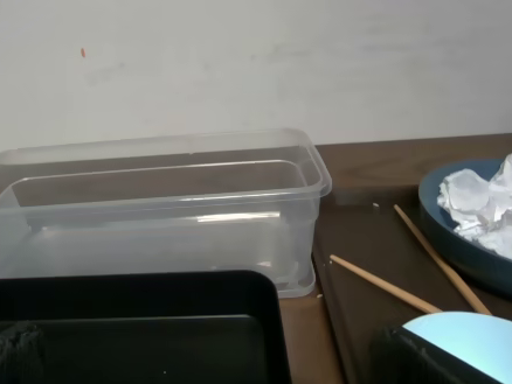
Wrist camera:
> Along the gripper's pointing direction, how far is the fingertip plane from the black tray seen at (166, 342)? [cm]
14.9
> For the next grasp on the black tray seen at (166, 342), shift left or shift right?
left
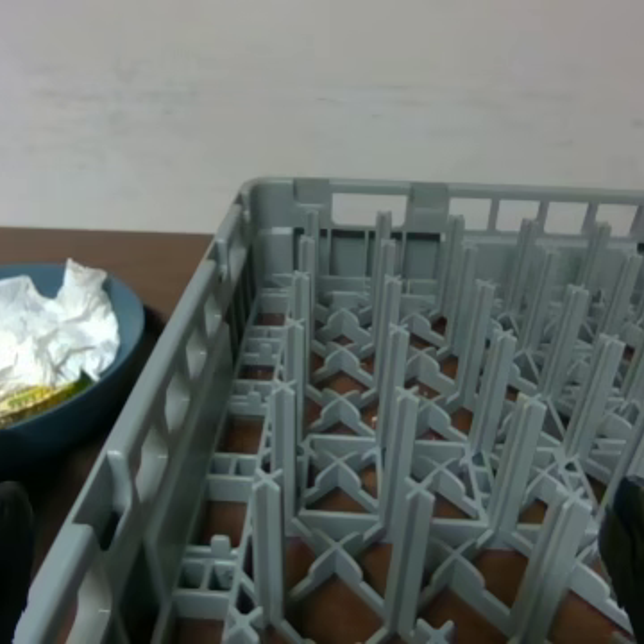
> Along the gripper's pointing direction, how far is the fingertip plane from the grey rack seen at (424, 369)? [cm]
27.0
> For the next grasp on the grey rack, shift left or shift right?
right
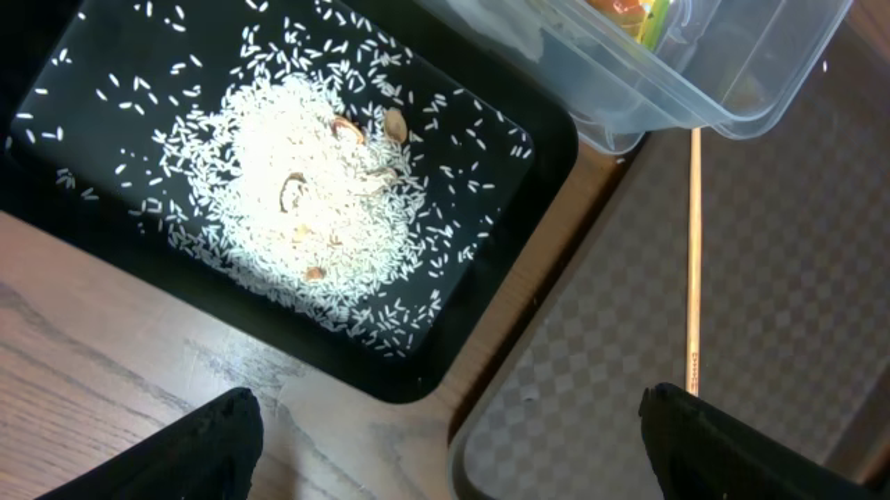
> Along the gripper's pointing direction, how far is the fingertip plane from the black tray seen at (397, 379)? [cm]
13.5
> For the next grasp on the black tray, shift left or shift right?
left
